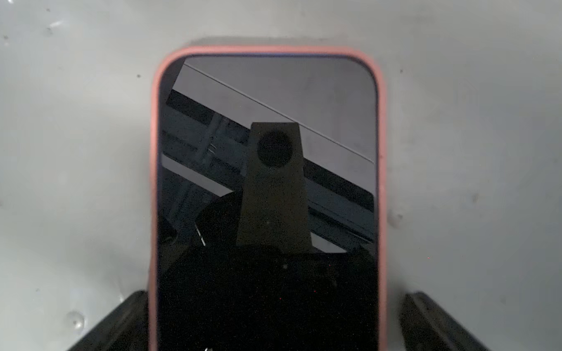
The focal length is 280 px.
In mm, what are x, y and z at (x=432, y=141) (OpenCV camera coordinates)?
(51, -11, 92)

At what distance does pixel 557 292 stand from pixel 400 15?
103mm

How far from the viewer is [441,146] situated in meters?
0.09

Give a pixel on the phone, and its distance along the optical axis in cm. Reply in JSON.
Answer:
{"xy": [267, 204], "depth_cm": 9.0}

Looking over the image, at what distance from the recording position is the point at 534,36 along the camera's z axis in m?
0.09

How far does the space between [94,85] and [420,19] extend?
111mm

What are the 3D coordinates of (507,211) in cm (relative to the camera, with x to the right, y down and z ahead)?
(7.7, 1.1, 9.4)

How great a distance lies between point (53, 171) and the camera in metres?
0.09

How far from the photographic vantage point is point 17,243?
3.76 inches

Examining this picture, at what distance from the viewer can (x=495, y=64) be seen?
0.09 meters

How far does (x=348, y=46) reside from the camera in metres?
0.09

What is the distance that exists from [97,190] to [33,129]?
0.03 m

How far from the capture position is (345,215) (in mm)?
91

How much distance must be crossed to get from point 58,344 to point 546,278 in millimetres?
166

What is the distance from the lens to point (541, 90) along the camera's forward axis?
0.09 m
